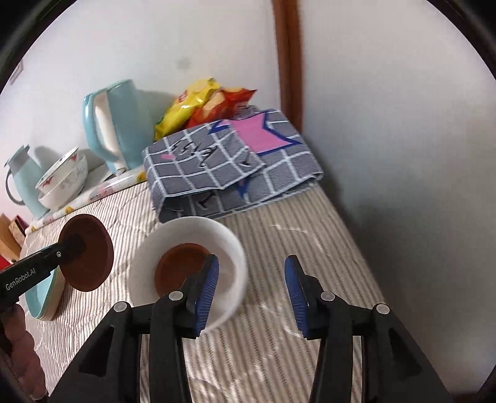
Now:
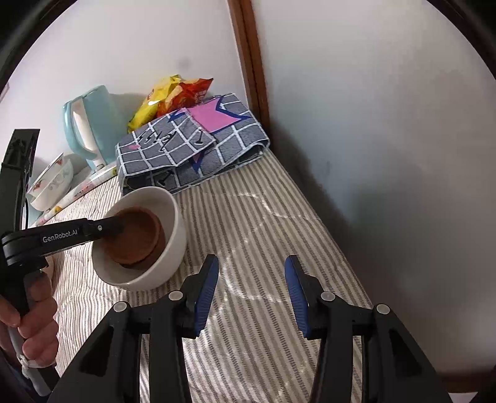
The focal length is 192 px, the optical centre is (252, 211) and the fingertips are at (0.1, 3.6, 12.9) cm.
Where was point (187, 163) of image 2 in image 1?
[232, 186]
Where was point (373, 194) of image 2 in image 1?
[407, 234]
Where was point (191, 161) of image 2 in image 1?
[236, 184]
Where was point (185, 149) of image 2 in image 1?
[230, 169]
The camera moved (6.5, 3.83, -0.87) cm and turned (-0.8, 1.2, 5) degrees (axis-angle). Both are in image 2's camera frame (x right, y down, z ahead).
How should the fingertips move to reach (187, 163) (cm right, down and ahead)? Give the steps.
In image 1: (232, 186)
Lens distortion: too large to triangulate
Depth by eye ≈ 29.1 cm
Right of the camera ≈ -10.5 cm
Down from the camera ≈ -7.8 cm
From the fingertips = (right, down, depth) - fingertips = (-10.5, -7.8, 29.1) - (0.1, 3.6, 12.9) = (-10.6, -11.4, 16.2) cm
Between the fingers? no
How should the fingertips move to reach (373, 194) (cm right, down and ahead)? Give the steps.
In image 1: (407, 234)
Lens distortion: too large to triangulate
Depth by eye ≈ 25.6 cm
Right of the camera ≈ 19.0 cm
Down from the camera ≈ -2.6 cm
From the fingertips = (right, down, depth) - fingertips = (19.0, -2.6, 25.6) - (0.1, 3.6, 12.9) = (18.9, -6.2, 12.7) cm
Between the fingers? no
